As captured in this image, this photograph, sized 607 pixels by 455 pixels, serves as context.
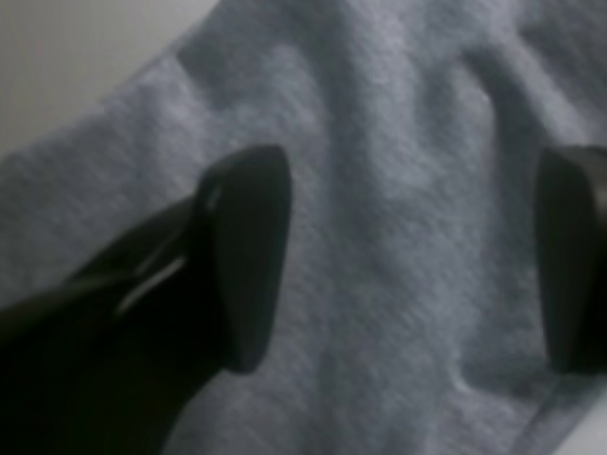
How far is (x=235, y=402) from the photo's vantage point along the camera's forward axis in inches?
7.61

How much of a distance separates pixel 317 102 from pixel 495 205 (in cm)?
7.4

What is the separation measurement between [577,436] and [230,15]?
0.641ft

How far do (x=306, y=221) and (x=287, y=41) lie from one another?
63 mm

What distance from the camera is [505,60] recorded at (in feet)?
0.596

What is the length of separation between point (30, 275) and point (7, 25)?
0.087 m

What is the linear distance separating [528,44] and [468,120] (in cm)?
3.6

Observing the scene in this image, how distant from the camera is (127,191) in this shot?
0.192 m

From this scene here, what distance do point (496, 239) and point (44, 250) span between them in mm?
151

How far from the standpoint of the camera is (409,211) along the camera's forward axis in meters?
0.185

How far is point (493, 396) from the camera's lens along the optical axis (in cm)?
18.5

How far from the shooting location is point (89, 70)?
8.00 inches

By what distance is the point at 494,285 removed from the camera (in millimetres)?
187

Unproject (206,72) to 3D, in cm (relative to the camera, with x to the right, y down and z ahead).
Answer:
(-3.2, -5.3, 19.3)

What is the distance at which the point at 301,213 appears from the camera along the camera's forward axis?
7.47 inches

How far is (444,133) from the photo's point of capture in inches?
7.34

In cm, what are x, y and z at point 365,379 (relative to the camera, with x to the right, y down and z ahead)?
(2.2, 5.4, 19.0)

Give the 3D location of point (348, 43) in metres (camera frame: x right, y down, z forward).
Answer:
(0.016, -0.064, 0.185)
